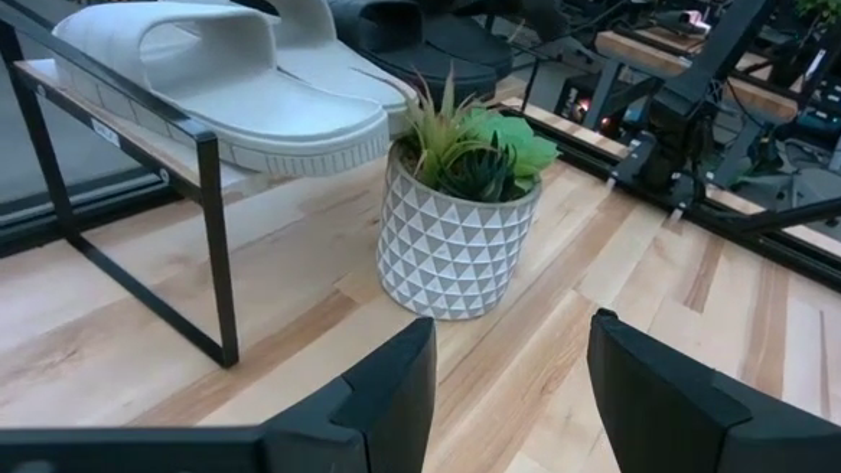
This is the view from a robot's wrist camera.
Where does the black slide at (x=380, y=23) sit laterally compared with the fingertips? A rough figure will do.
left: 9 cm

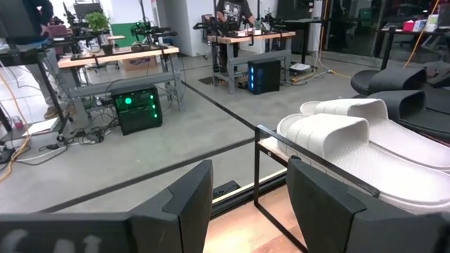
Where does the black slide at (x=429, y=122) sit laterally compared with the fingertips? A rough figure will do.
right: 32 cm

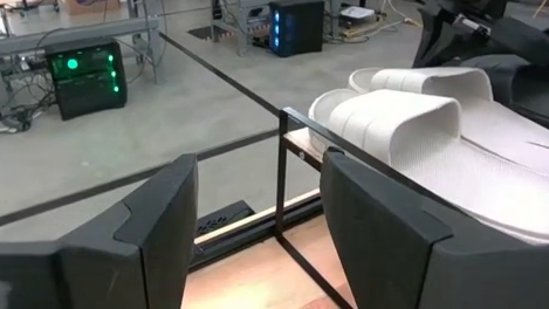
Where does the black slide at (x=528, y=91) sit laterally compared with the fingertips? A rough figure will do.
right: 31 cm

